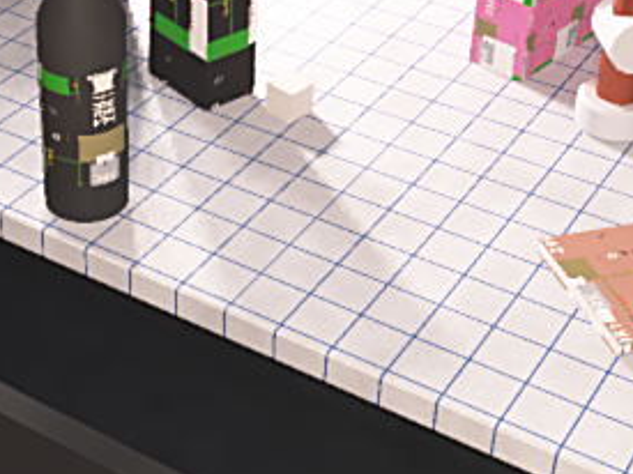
Of the bottle at pixel <81, 72> and the box at pixel <203, 14>, the more remote from the camera is the box.
From the camera's viewpoint, the closer of pixel <498, 3> and pixel <551, 431> is pixel <551, 431>.
The range from the camera to pixel <613, 88> is 1.4 m.
The range from the camera to pixel <90, 176> is 1.3 m.
The Euclidean distance from the bottle at pixel <81, 72> to the box at pixel <203, 14> measures 0.2 m.
The depth of pixel <629, 164> is 1.4 m.
